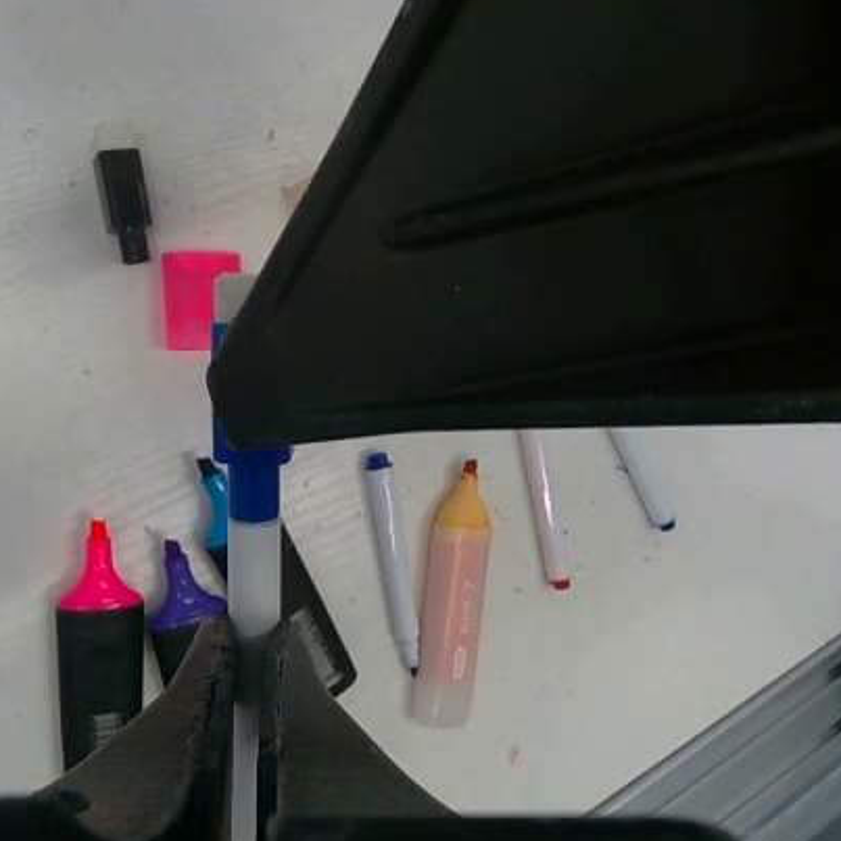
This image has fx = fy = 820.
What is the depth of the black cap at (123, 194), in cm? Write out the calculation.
True size ≈ 3.4 cm
Edges: (116, 149), (136, 264)
Apparent size = √((136 - 116)² + (264 - 149)²) = 117 px
Depth = focal length · true size / apparent size = 820 · 3.4 / 117 = 23.8 cm
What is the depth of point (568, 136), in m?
0.073
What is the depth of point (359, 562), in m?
0.303
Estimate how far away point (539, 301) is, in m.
0.080
